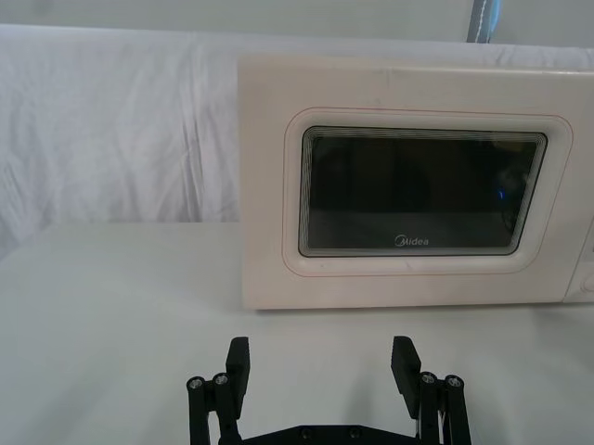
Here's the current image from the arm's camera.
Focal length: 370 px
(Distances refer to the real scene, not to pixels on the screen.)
how far is it point x=578, y=95 to point x=171, y=400
43.0 cm
how far is it point x=161, y=351 to the door located at x=413, y=199
28.6 cm
how far is it point x=310, y=160 to point x=402, y=270
14.7 cm
how far is it point x=368, y=244 to point x=140, y=77
49.6 cm
How far is point x=402, y=270 from me, looking through this camera?
37.3 cm
Okay, how far behind point x=310, y=160 does point x=140, y=77 sit?
28.5 cm
Range to point x=161, y=351?
36.2 cm
Distance from camera to the door located at x=413, y=199: does it exceed 10 cm? True or false?
true
